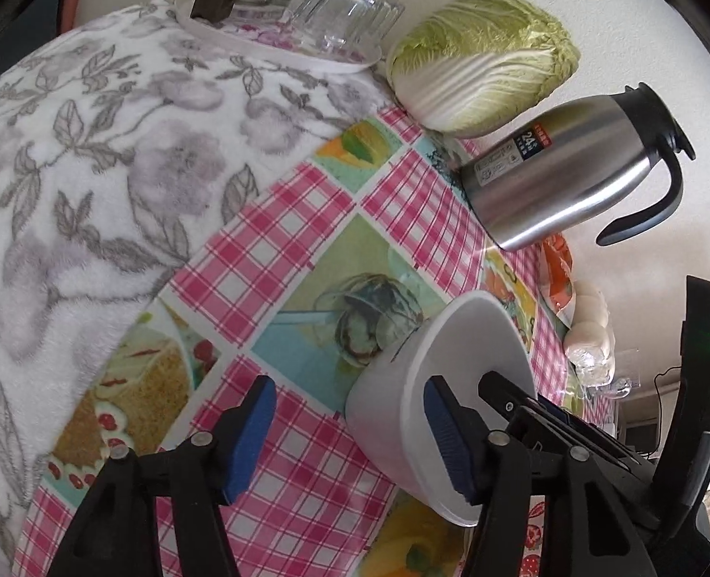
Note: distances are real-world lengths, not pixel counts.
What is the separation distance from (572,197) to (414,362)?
263 mm

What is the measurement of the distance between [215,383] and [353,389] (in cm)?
7.1

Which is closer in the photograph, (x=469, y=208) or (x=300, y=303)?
(x=300, y=303)

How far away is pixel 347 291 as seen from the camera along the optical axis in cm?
17.3

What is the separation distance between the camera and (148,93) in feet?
0.439

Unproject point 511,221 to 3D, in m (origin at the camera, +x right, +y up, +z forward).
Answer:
(0.169, 0.075, 0.281)

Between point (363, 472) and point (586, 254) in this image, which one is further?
point (586, 254)

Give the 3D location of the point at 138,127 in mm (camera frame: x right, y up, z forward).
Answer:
(-133, 103, 126)

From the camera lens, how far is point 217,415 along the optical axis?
114mm

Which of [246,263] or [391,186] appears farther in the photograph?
[391,186]

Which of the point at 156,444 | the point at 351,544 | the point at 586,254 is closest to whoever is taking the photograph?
the point at 156,444

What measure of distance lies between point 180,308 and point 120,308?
0.100 feet

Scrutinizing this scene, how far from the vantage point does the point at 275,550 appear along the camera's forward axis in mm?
100

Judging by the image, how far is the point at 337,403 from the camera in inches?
5.82

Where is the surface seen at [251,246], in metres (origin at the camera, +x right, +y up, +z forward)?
(-0.055, 0.023, 0.149)

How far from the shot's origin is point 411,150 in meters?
0.267

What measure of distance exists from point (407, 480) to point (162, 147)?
212 millimetres

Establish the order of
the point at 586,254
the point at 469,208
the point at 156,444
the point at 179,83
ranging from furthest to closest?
the point at 586,254 → the point at 469,208 → the point at 179,83 → the point at 156,444

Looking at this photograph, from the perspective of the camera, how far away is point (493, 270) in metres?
0.279

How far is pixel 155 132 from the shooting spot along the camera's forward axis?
0.433ft

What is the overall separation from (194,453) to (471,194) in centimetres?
32.9

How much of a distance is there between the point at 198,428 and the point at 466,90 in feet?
1.061

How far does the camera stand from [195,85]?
15.7cm
